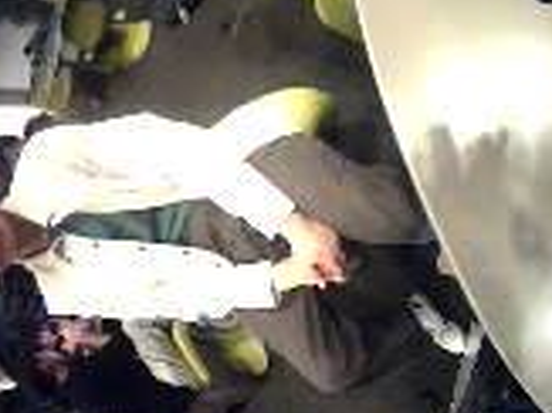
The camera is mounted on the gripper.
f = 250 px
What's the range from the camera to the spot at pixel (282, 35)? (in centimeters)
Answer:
I'd estimate 113.6 cm.
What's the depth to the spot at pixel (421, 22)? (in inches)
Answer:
I'd say 6.4 in.
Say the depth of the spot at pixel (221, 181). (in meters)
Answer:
The camera is 0.488 m from the spot at pixel (221, 181).
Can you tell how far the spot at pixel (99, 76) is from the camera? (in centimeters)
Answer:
Maybe 249.0 cm.
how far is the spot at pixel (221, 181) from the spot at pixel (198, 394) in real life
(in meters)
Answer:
I get 1.028 m.
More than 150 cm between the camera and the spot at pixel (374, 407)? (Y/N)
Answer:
N.
